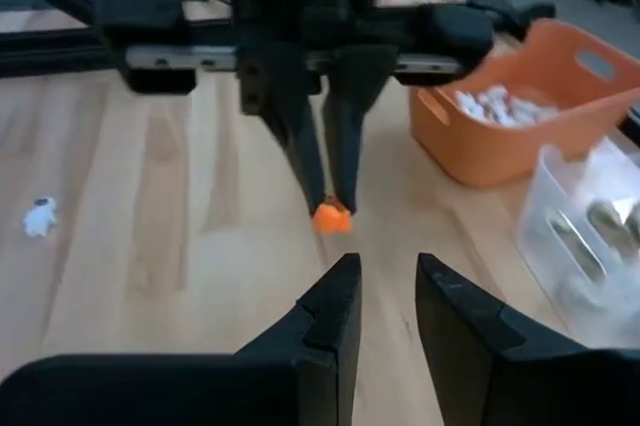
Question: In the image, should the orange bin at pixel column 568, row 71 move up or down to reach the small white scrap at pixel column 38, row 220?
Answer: Down

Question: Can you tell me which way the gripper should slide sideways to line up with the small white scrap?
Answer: Left

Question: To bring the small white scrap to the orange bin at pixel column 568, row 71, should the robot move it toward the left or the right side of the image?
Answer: Right

